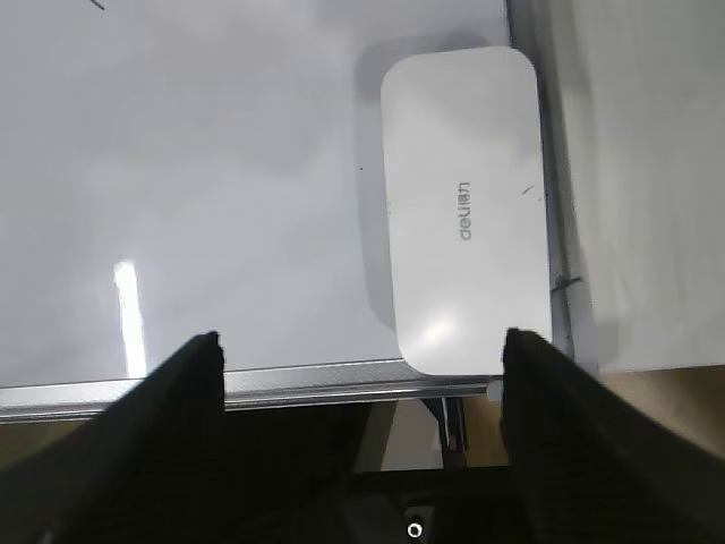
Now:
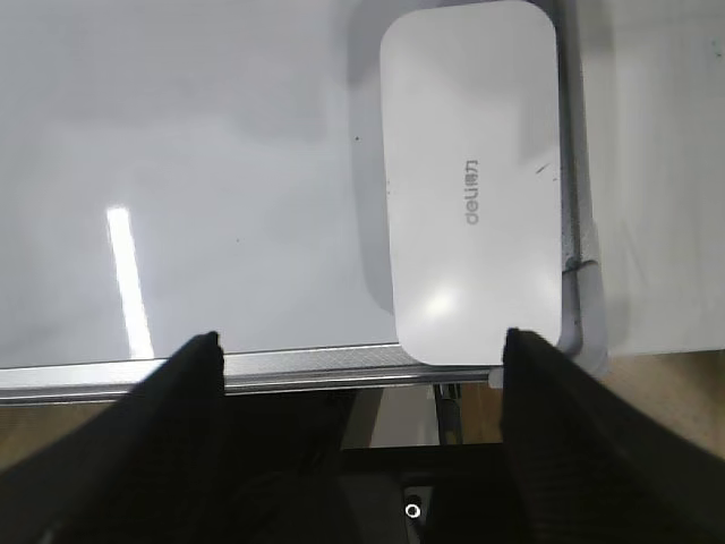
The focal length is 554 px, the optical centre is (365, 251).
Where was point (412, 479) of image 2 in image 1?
[416, 499]
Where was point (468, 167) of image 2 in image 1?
[460, 188]
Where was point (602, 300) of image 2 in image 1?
[590, 317]
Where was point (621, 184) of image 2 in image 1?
[603, 208]
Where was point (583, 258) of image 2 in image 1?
[571, 276]
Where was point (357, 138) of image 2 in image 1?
[361, 169]
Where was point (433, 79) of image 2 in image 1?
[429, 113]
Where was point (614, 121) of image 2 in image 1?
[594, 152]
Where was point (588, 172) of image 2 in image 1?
[573, 198]
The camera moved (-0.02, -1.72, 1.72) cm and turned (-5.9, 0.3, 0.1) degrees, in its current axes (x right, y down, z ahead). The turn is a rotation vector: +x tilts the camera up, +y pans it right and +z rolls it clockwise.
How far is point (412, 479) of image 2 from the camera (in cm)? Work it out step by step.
In image 1: (416, 499)
Lens distortion: small
With the camera's turn undone = (416, 499) rotated by (5.9, -0.3, -0.1) degrees = (412, 433)
Parallax in y = 433 - 479 = -46 px
Pixels from centre = 433 - 251 = 182 px
Depth = (focal length * move down - pixels from centre * move ahead) / parallax = (554 * (-1.72) - 182 * 1.72) / (-46) = (-952.88 - 313.04) / (-46) = -1265.92 / (-46) = 27.5 cm
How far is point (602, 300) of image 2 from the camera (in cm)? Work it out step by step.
In image 1: (590, 317)
Lens distortion: small
With the camera's turn undone = (590, 317) rotated by (5.9, -0.3, -0.1) degrees = (585, 259)
Parallax in y = 259 - 300 = -41 px
Pixels from centre = 259 - 251 = 8 px
Depth = (focal length * move down - pixels from centre * move ahead) / parallax = (554 * (-1.72) - 8 * 1.72) / (-41) = (-952.88 - 13.76) / (-41) = -966.64 / (-41) = 23.6 cm
